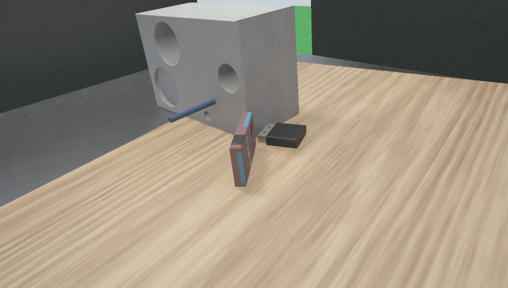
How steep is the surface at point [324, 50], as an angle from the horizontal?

about 90 degrees

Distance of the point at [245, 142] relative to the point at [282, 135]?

about 6 cm

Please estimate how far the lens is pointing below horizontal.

about 28 degrees

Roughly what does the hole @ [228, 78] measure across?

about 3 cm

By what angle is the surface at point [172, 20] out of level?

about 90 degrees

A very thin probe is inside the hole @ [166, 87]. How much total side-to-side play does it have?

about 5 cm

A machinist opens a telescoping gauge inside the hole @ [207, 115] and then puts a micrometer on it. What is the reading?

about 1 cm

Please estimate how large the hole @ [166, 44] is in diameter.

about 5 cm

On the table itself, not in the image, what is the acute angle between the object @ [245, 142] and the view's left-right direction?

about 83 degrees

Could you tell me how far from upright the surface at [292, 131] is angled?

about 90 degrees

